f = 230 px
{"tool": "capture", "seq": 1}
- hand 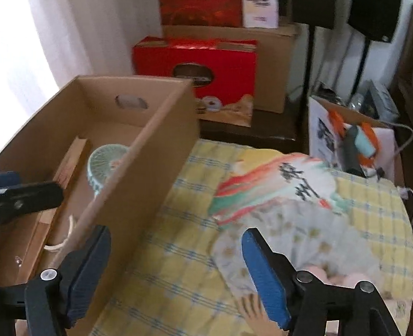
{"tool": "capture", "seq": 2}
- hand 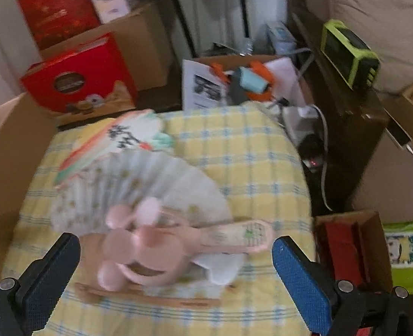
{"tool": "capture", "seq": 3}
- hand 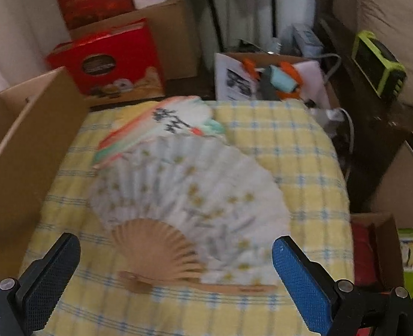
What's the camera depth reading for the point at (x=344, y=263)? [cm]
20.8 cm.

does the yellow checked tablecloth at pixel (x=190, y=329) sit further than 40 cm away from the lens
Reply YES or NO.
NO.

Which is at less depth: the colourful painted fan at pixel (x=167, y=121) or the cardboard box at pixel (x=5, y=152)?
The cardboard box.

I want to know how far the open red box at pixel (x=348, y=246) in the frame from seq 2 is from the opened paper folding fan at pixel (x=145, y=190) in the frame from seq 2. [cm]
43.7 cm.

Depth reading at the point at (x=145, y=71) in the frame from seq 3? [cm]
59.9 cm.

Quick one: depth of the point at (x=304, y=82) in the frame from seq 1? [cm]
78.8 cm.

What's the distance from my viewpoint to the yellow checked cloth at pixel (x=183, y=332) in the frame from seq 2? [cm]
18.2 cm.

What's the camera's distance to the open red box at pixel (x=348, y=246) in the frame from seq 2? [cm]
41.5 cm.

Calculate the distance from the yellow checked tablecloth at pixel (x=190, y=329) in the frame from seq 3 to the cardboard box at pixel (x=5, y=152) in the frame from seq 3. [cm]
30.1 cm.

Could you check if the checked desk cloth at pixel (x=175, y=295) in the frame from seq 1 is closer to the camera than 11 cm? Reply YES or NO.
NO.

